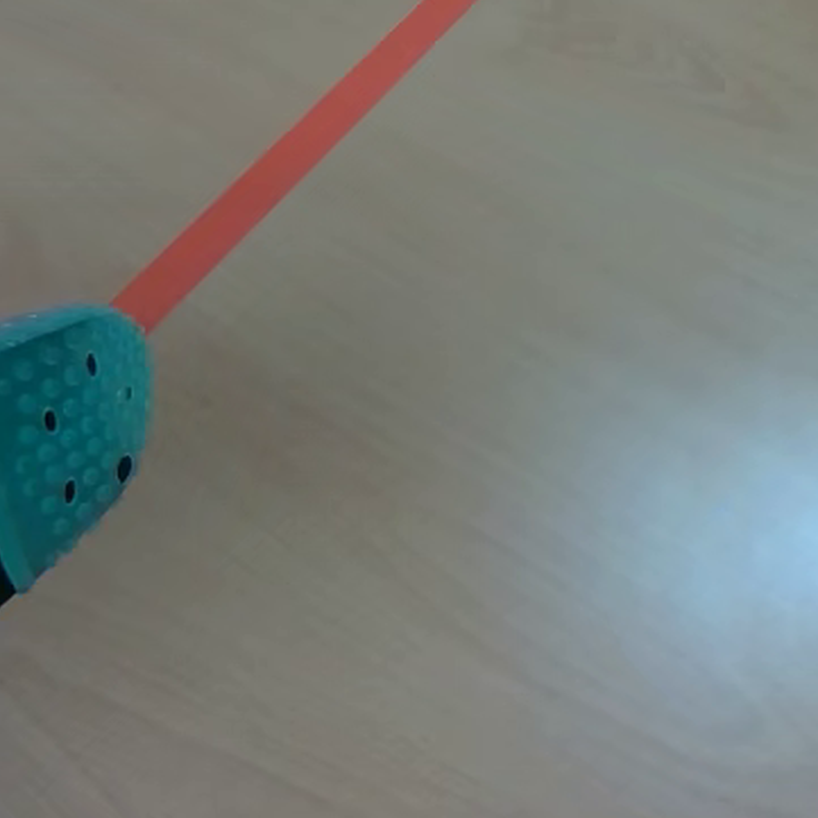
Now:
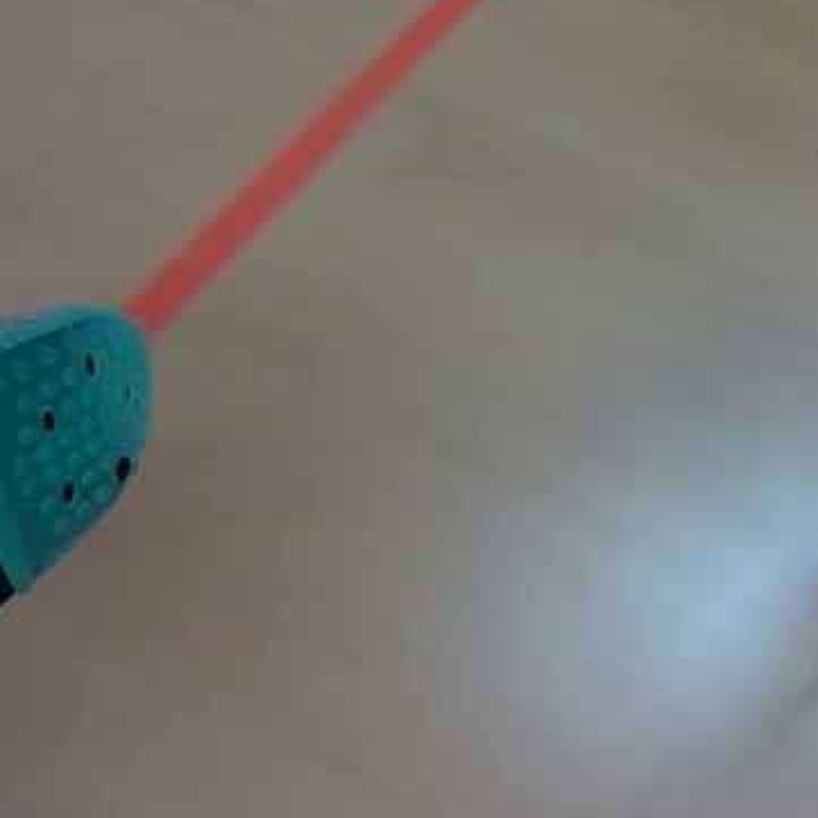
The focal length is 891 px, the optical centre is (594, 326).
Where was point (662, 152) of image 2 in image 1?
[794, 38]
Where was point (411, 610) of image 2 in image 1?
[531, 498]
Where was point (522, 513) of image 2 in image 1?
[646, 405]
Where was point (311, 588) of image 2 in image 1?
[428, 470]
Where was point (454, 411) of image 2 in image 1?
[574, 298]
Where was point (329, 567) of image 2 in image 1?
[447, 451]
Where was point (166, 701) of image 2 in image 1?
[284, 575]
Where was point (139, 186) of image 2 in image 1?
[250, 63]
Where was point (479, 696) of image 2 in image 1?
[601, 589]
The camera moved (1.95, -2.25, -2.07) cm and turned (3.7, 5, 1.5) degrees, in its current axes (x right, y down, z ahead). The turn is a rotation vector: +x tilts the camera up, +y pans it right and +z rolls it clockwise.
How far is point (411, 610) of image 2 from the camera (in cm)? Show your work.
Same point in image 1: (531, 498)
Lens distortion: small
Corrected for the turn = (531, 498) rotated by (-3.7, -5, -1.5) degrees = (456, 563)
Parallax in y = 563 − 610 = -47 px
Pixels from centre = 563 − 326 = 237 px
Depth = (focal length × move down − pixels from centre × move ahead) ÷ parallax = (891 × (-2.25) − 237 × (-2.07)) ÷ (-47) = (-2004.75 − (-490.59)) ÷ (-47) = -1514.16 ÷ (-47) = 32.2 cm
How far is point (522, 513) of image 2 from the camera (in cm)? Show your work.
Same point in image 1: (646, 405)
Lens distortion: small
Corrected for the turn = (646, 405) rotated by (-3.7, -5, -1.5) degrees = (571, 463)
Parallax in y = 463 − 513 = -50 px
Pixels from centre = 463 − 326 = 137 px
Depth = (focal length × move down − pixels from centre × move ahead) ÷ parallax = (891 × (-2.25) − 137 × (-2.07)) ÷ (-50) = (-2004.75 − (-283.59)) ÷ (-50) = -1721.16 ÷ (-50) = 34.4 cm
